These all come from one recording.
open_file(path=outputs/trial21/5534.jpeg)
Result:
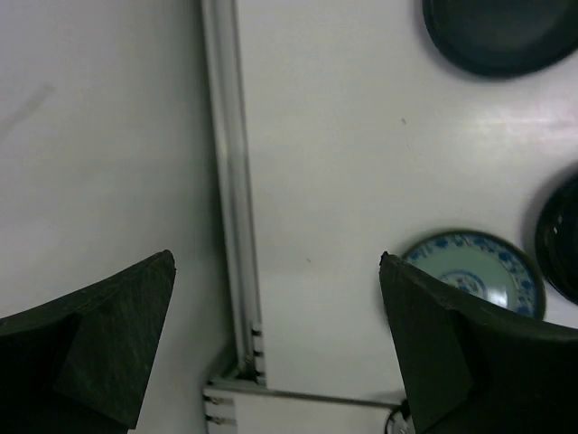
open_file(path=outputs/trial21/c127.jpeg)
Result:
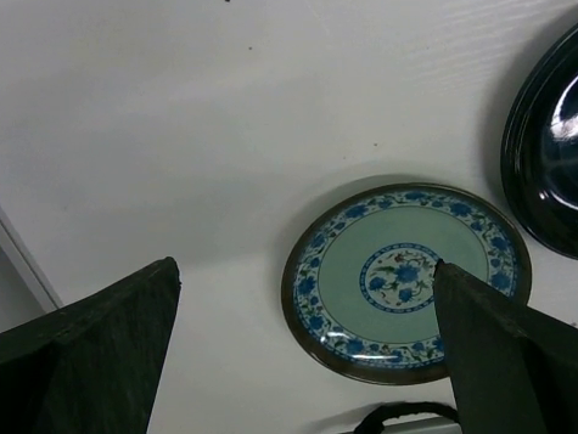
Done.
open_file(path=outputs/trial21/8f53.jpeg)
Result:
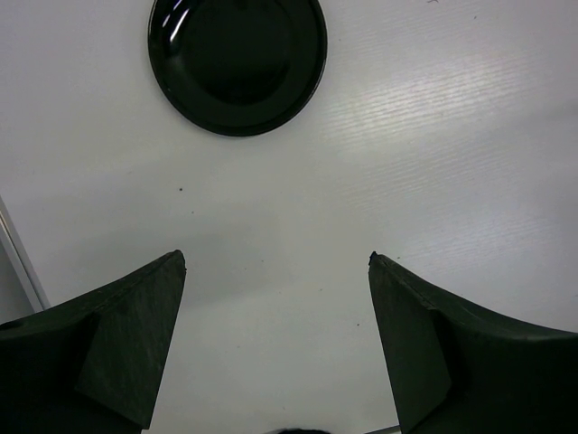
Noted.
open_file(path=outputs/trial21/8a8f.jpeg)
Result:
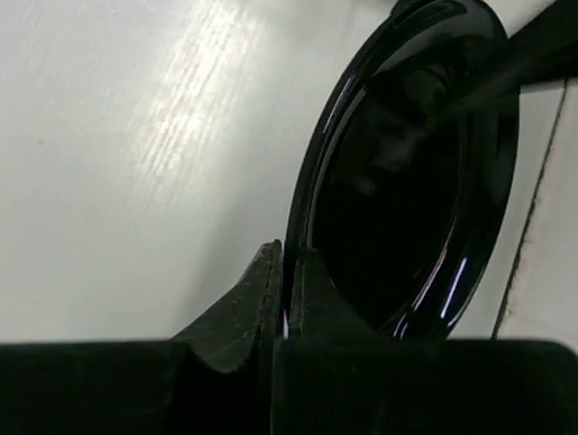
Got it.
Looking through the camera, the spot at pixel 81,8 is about 364 mm away.
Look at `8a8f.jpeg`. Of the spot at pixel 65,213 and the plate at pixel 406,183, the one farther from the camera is the spot at pixel 65,213.
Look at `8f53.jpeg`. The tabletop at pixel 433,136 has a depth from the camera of 330 mm.
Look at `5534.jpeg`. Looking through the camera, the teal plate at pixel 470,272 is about 357 mm away.
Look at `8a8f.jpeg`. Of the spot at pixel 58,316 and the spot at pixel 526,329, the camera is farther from the spot at pixel 526,329.
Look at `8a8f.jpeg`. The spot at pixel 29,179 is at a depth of 355 mm.
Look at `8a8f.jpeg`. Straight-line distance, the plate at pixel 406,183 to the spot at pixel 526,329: 323 mm.
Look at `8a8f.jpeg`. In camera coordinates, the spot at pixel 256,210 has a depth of 393 mm.
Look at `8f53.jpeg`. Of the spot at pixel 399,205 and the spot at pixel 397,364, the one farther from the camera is the spot at pixel 399,205.
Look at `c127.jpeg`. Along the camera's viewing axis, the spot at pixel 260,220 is 285 mm out.
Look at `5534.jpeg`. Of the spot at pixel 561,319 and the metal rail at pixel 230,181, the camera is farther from the metal rail at pixel 230,181.
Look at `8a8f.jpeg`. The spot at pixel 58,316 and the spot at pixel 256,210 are 154 mm apart.
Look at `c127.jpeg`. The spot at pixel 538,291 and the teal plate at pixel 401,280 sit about 90 mm from each other.
